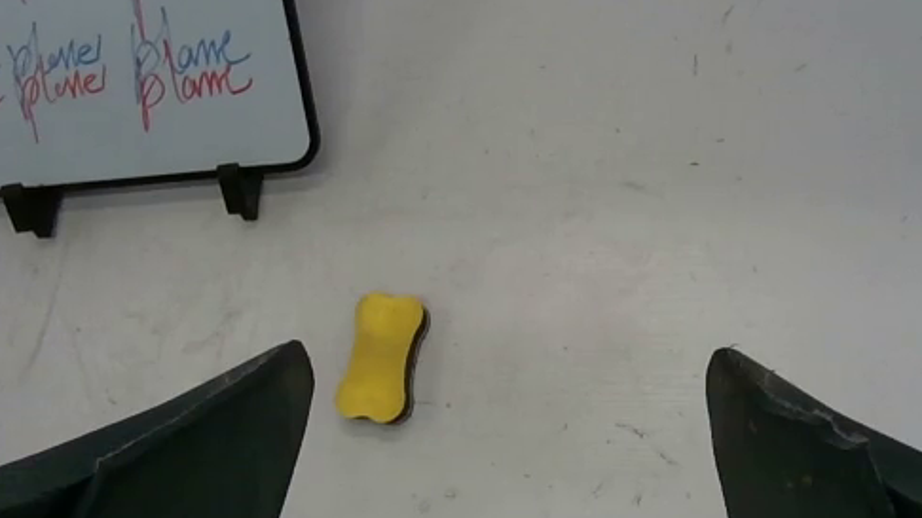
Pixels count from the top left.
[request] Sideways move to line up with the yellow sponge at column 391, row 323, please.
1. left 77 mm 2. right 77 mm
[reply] 1. left 77 mm
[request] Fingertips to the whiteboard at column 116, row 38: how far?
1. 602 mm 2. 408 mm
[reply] 2. 408 mm
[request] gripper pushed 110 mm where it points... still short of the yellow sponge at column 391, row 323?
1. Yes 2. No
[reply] 1. Yes
